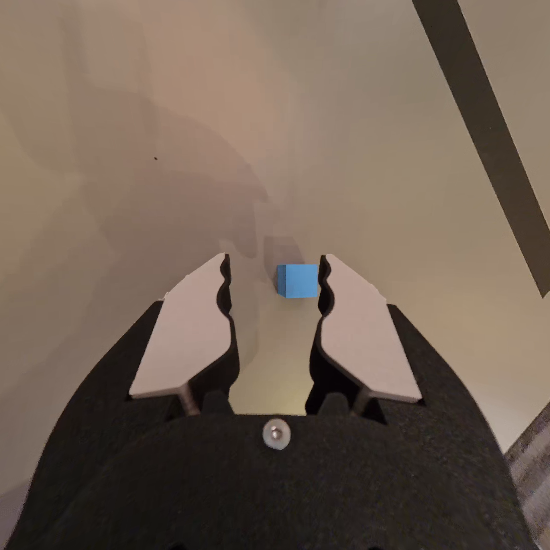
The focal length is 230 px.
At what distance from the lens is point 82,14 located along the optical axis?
0.150 metres

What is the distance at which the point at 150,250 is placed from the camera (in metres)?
0.170

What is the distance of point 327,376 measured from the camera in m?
0.071

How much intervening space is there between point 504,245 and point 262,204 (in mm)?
266

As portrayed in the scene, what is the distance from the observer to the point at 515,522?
0.042 meters

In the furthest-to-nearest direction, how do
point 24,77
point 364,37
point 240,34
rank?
point 364,37 → point 240,34 → point 24,77

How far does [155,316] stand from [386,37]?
28.7cm

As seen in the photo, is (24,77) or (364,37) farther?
(364,37)

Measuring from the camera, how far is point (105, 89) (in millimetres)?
156

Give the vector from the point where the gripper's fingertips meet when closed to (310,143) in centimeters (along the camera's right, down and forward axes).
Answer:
(2.9, -9.9, 4.9)

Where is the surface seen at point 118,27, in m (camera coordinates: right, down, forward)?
(-0.105, -0.166, 0.155)

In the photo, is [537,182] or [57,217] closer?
[57,217]

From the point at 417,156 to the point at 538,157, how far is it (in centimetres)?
15.8

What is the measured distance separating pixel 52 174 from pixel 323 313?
0.195m

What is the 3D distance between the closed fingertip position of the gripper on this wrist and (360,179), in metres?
0.123

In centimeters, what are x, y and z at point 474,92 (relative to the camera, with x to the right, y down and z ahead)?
(19.6, -17.9, 22.6)

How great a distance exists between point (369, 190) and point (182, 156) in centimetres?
15.8

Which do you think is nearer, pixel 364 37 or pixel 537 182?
pixel 364 37

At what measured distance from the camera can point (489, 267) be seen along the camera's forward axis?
0.246m

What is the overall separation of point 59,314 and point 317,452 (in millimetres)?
193

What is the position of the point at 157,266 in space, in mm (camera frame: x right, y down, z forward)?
(-87, -6, 172)

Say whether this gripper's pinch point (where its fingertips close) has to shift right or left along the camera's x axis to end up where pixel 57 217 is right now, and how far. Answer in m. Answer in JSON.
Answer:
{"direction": "left", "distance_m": 0.147}

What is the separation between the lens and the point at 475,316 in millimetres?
246

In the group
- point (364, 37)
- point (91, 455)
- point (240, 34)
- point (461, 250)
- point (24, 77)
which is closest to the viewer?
point (91, 455)

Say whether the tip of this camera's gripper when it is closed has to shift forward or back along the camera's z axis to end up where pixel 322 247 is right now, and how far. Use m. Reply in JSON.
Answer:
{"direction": "forward", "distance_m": 0.058}

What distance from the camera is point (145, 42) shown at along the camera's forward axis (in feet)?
0.524

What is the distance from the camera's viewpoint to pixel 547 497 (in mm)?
1438
